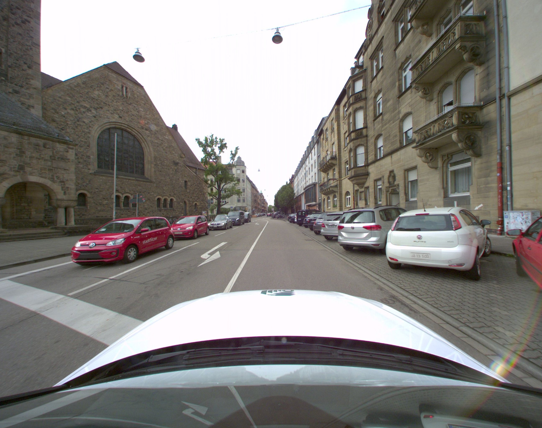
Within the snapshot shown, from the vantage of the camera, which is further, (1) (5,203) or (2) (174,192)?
(2) (174,192)

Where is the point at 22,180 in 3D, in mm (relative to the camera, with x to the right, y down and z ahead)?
(-15930, -1998, 12828)

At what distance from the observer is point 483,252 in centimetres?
571

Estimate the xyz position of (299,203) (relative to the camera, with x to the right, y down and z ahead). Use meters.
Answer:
(8.81, -3.41, 73.02)

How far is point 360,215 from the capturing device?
805 cm

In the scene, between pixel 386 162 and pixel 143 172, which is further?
pixel 143 172

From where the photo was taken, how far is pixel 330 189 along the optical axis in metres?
27.3

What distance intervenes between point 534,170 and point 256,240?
448 inches

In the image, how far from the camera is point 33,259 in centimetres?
733

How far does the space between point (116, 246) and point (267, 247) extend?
5501 mm

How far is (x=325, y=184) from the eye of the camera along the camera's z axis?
30.0 m

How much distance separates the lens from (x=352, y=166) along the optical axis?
21028mm

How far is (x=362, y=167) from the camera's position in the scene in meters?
19.5

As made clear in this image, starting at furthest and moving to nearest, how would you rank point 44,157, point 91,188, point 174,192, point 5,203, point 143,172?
point 174,192, point 143,172, point 91,188, point 44,157, point 5,203

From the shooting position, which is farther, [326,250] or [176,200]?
[176,200]

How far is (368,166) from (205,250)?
1681 centimetres

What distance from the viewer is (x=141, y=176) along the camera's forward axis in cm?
2726

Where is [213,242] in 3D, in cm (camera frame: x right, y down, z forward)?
(-327, 157, 1076)

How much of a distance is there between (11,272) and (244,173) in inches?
2767

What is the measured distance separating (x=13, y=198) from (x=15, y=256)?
43.5 feet

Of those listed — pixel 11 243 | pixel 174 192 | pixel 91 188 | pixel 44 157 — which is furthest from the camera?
pixel 174 192

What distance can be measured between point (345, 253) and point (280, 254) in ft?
7.87

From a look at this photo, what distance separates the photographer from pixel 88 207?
21547 millimetres
